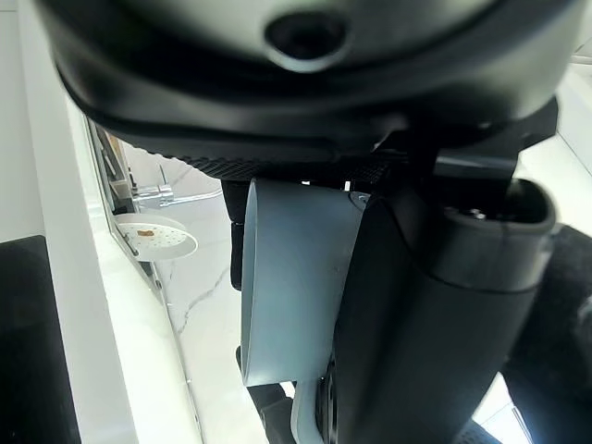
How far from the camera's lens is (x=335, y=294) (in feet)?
0.297

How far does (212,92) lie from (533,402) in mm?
108

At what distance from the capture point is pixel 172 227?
0.502 meters

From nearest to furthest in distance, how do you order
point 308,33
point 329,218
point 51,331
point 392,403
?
point 308,33
point 392,403
point 329,218
point 51,331

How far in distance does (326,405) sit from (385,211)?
0.242 feet

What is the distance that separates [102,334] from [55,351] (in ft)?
0.164

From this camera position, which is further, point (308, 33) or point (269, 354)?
point (269, 354)

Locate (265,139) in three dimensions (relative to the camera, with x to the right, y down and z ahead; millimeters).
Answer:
(-9, -18, 55)

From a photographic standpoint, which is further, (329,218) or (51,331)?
(51,331)

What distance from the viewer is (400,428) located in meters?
0.072

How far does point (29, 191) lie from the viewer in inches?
12.22

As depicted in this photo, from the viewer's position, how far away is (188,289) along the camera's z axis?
2.613 feet

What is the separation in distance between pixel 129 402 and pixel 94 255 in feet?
0.478

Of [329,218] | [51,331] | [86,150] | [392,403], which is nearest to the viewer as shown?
[392,403]

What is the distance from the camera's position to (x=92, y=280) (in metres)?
0.278

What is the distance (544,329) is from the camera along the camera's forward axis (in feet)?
0.237

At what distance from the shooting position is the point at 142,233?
19.09 inches

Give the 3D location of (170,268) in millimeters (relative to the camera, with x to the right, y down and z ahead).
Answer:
(-399, 100, 807)

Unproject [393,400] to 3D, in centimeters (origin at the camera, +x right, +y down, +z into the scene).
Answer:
(2.0, 4.1, 6.9)

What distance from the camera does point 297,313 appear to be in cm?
9.1

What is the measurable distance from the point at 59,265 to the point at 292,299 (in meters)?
0.300

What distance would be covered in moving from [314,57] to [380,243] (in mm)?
39
